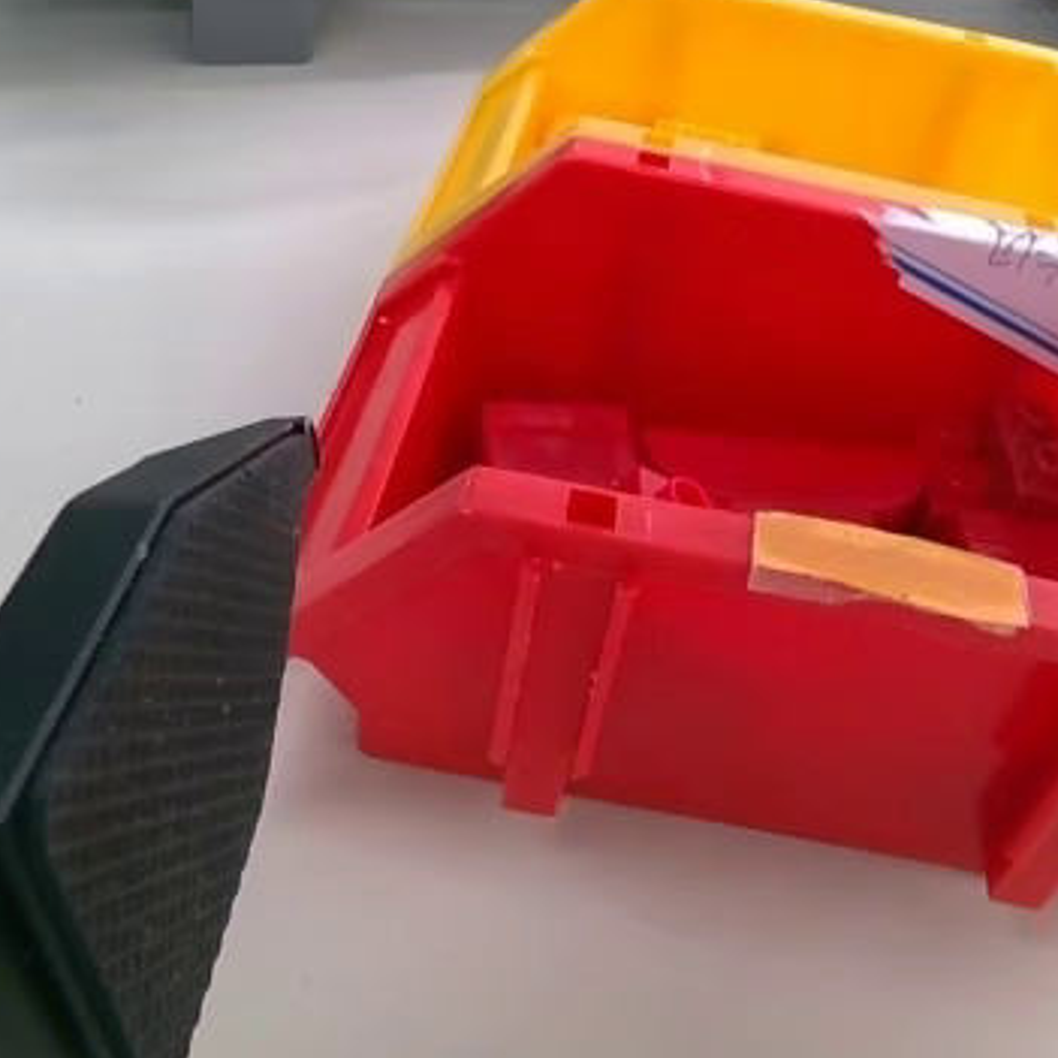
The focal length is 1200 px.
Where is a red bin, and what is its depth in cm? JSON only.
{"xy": [779, 525], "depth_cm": 16.3}
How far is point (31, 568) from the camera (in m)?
0.07
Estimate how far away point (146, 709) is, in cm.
6.8
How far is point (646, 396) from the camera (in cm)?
26.5
